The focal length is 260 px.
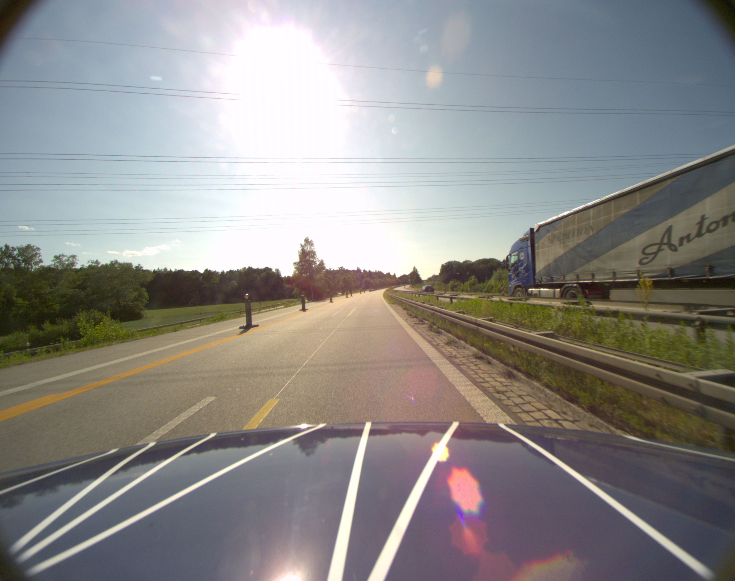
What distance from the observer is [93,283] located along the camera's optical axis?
6642cm

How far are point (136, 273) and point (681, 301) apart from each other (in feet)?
324

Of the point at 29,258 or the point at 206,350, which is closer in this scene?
the point at 206,350

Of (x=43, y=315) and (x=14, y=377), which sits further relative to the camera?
(x=43, y=315)

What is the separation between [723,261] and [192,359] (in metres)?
12.8

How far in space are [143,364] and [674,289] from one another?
1539 cm

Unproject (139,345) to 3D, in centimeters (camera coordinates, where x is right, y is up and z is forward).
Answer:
(-799, -180, 896)

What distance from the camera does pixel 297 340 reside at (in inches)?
343

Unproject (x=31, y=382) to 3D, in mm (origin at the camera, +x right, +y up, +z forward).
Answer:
(-6935, -1821, 5303)

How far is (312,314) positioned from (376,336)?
31.4 feet

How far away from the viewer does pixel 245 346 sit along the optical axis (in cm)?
795

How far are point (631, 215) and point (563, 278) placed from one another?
333 centimetres

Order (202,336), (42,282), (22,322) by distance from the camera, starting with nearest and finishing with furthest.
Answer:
(202,336), (22,322), (42,282)

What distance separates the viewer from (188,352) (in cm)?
748

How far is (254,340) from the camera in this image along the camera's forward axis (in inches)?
357

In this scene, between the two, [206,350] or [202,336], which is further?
[202,336]

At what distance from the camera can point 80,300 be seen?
213 ft

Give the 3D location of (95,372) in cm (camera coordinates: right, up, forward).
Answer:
(-622, -179, 588)

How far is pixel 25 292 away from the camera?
68.8m

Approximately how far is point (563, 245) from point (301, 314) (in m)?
15.4

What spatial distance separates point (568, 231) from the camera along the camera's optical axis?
402 inches

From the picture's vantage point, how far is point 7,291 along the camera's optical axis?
70.7m

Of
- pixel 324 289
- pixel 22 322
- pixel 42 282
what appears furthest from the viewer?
pixel 42 282
